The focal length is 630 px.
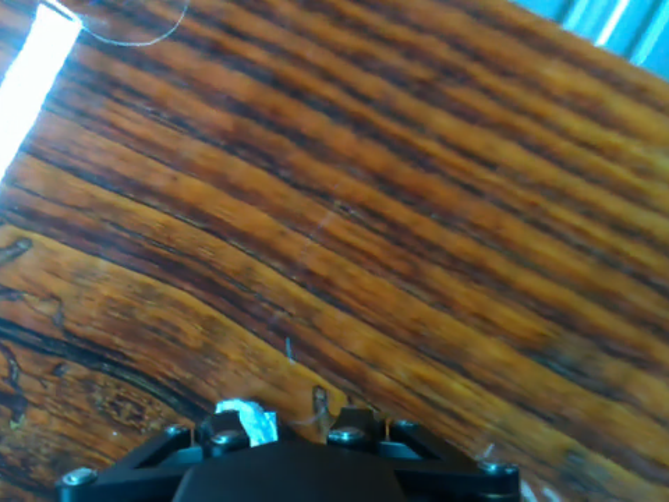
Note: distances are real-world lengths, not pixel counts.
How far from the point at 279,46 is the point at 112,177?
113mm

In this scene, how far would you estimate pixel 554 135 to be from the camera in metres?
0.330

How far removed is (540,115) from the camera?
32.9 centimetres

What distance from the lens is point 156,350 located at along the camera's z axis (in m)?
0.341

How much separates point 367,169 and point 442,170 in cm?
3.9

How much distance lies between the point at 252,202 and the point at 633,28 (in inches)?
8.34

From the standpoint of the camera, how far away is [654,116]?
329mm

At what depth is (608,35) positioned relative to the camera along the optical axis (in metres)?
0.326

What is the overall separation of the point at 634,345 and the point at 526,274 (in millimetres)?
68

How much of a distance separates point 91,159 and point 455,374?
22.6 centimetres

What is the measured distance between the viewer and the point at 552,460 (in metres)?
0.346

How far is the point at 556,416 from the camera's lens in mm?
344

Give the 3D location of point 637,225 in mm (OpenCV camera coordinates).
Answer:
(156, -13, 334)

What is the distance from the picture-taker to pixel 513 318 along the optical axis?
33.9 cm

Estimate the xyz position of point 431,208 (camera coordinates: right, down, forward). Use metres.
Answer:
(0.051, -0.022, 0.333)

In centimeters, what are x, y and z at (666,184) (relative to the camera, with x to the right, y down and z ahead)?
(16.9, -3.4, 33.3)

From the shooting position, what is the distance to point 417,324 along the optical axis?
0.339 m

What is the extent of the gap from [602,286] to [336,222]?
0.466 feet
